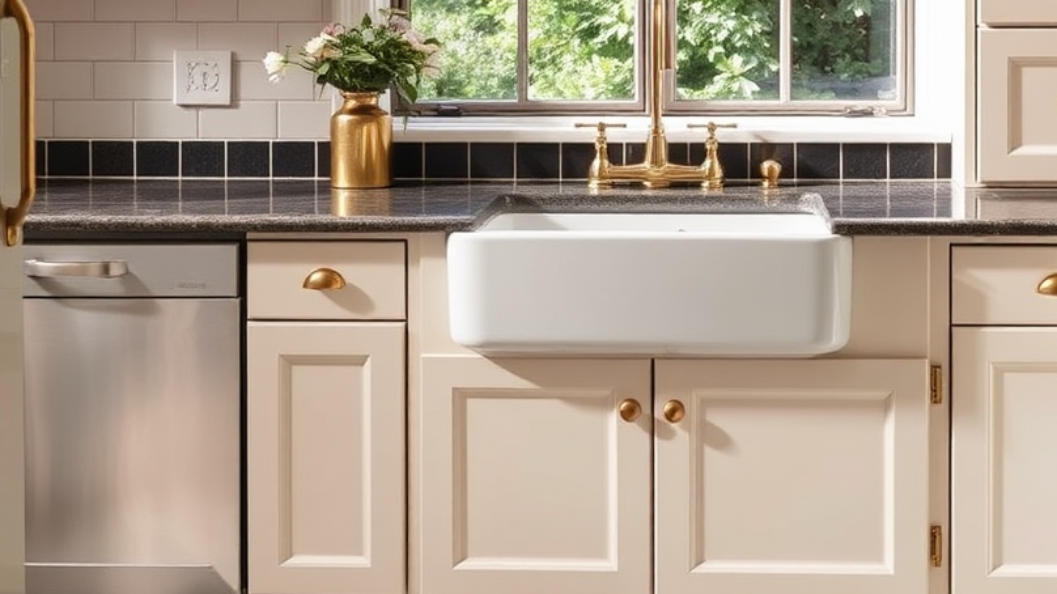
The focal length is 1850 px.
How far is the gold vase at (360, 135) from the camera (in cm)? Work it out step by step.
Edge pixels: (360, 92), (360, 190)
Physical size ≈ 19.5 cm
Size in pixels = 190 - 92 = 98 px
Depth = focal length * physical size / size in pixels = 1850 * 19.5 / 98 = 368.1 cm
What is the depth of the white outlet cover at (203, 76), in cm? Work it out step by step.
Edge pixels: (173, 79), (233, 79)
Physical size ≈ 12.8 cm
Size in pixels = 233 - 173 = 60 px
Depth = focal length * physical size / size in pixels = 1850 * 12.8 / 60 = 394.7 cm
